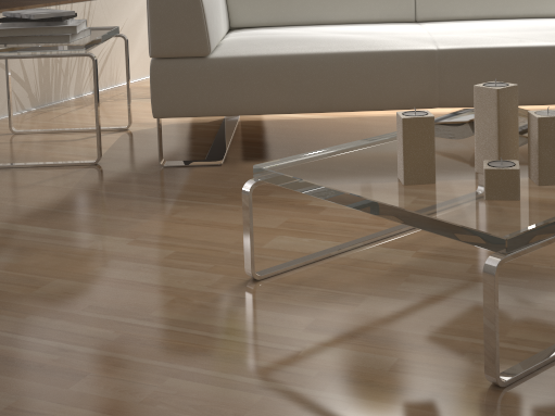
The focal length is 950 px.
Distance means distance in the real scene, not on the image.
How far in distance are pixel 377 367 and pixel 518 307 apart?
0.37 meters

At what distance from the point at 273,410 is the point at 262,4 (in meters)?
2.09

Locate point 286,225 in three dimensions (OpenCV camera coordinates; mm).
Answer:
(23, 42, 2520)

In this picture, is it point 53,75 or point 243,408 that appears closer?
point 243,408

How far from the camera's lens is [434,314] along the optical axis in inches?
76.5

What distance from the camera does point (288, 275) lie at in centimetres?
218

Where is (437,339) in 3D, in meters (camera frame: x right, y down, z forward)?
(0.30, 0.24, 1.84)

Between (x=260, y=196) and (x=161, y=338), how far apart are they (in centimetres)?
93

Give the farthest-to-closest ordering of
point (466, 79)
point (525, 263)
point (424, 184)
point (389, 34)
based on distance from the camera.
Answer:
point (389, 34) → point (466, 79) → point (525, 263) → point (424, 184)

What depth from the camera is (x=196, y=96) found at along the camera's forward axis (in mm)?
2929

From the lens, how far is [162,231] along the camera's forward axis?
8.26 ft

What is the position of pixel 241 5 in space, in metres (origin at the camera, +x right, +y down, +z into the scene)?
(-0.14, -0.73, 3.44)

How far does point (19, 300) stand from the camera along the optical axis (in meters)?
2.13

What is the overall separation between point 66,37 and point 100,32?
0.30 m

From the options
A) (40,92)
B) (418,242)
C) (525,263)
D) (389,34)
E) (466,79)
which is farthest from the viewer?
(40,92)

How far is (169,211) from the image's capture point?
2685 mm

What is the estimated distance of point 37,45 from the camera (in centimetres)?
313

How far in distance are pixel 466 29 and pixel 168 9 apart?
0.99 m

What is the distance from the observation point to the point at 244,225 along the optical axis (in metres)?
2.13

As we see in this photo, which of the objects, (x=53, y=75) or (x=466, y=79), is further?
(x=53, y=75)

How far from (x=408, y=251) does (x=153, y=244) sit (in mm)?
625

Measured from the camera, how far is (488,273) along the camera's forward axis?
5.22ft

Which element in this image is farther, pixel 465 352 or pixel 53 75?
pixel 53 75
